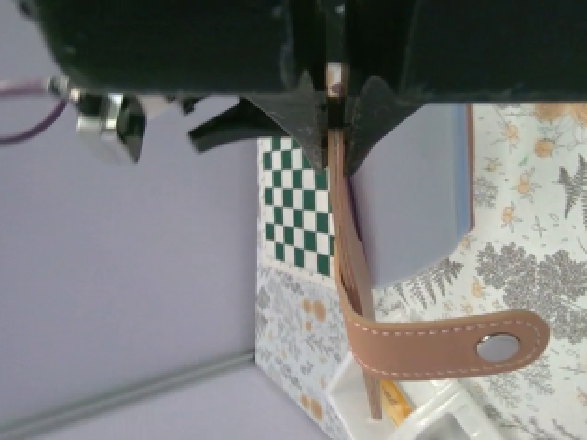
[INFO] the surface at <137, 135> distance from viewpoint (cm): 27.5
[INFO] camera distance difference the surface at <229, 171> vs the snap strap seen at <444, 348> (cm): 77.5
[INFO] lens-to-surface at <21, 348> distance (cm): 73.7
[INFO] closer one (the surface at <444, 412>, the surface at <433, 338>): surface at <433, 338>
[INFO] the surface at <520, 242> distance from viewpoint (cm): 39.1
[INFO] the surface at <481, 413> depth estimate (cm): 42.2
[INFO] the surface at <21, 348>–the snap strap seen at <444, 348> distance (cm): 84.3
